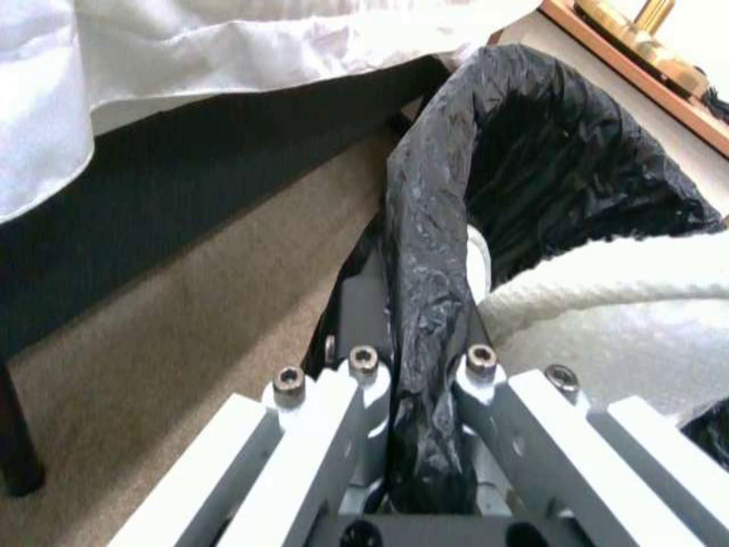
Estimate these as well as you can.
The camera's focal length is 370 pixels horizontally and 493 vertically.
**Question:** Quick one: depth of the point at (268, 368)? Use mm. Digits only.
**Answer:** 531

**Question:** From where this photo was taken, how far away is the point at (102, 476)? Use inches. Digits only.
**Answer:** 15.3

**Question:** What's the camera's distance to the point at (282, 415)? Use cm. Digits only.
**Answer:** 8.5

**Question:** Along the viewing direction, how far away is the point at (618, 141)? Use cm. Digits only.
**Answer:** 18.7

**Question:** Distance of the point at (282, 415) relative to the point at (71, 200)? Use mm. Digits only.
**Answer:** 217

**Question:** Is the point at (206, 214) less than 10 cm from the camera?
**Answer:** no

